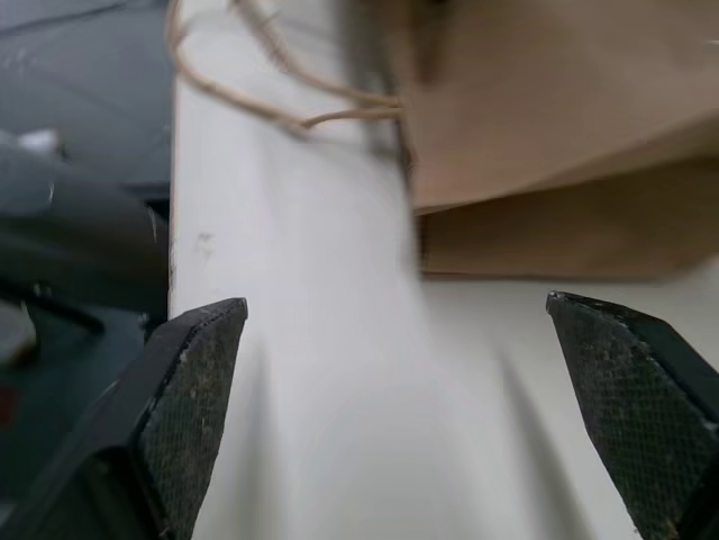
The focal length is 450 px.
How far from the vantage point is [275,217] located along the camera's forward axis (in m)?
0.163

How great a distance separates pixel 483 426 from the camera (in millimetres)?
134

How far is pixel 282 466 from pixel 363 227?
0.278ft

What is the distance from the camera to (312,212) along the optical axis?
165mm

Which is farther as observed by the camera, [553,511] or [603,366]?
[553,511]

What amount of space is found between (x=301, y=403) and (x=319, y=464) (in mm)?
18

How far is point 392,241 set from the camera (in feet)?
0.531

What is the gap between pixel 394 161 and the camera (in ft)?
0.589

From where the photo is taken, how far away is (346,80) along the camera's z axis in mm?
195

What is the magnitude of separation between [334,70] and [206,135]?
65mm

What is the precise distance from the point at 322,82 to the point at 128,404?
16.7 centimetres

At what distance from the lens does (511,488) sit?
0.126m

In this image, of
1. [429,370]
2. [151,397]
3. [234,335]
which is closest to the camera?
[151,397]

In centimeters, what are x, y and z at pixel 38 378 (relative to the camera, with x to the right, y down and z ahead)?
(-62.8, 21.7, 87.1)

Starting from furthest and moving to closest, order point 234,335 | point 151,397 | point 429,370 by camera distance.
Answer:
point 429,370
point 234,335
point 151,397

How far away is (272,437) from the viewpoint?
127mm

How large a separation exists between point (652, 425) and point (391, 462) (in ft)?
0.249

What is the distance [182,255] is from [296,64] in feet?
0.339

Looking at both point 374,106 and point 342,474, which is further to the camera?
point 374,106

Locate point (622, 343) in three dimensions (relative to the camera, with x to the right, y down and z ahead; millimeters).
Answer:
(46, 13, 76)

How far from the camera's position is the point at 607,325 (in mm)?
80

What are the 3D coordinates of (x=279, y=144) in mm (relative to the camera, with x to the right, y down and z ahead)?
(-30, -50, 178)
